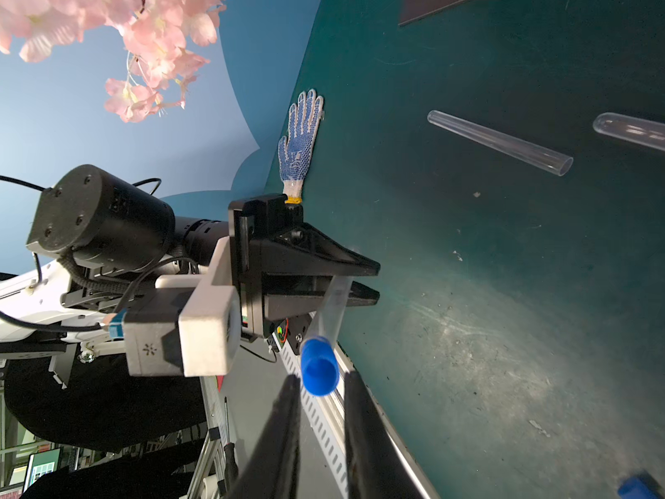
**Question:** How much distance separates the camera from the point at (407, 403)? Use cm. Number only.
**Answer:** 33.2

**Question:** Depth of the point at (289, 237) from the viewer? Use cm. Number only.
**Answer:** 21.1

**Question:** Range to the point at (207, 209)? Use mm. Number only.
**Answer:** 706

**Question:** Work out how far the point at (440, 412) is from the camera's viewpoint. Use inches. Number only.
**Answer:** 11.9

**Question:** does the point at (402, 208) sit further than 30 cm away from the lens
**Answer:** Yep.

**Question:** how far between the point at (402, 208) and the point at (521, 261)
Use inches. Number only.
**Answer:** 5.5

